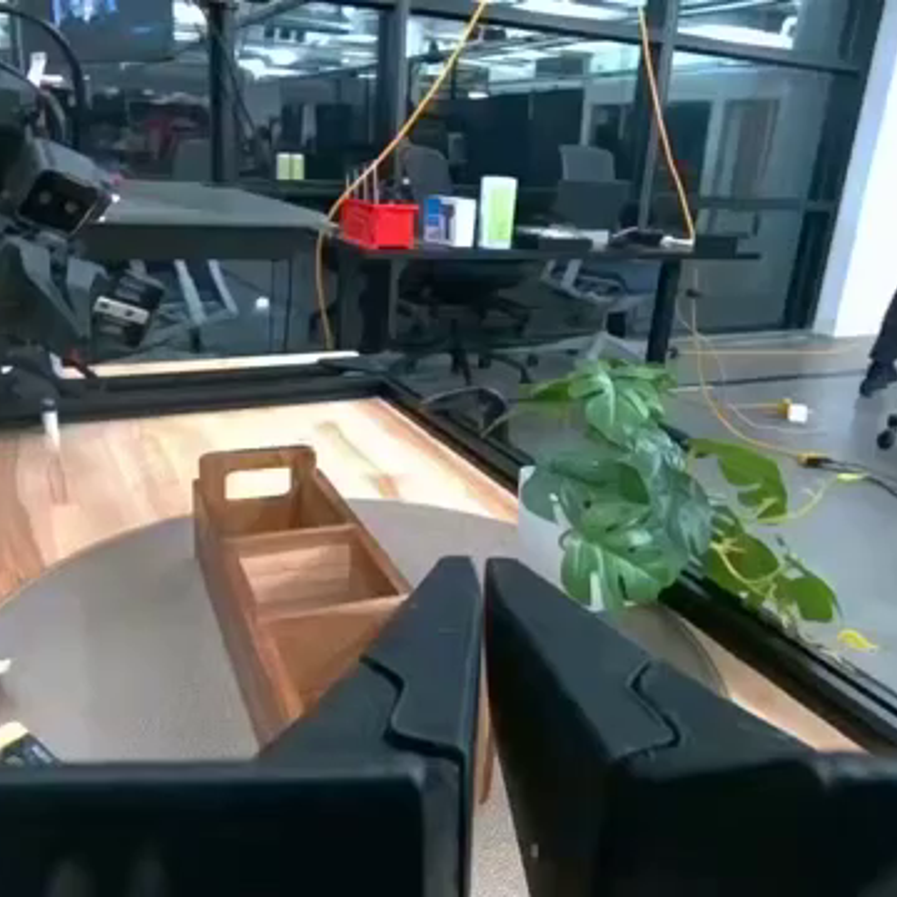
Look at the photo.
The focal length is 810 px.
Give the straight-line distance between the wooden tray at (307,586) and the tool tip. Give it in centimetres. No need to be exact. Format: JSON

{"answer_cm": 34}

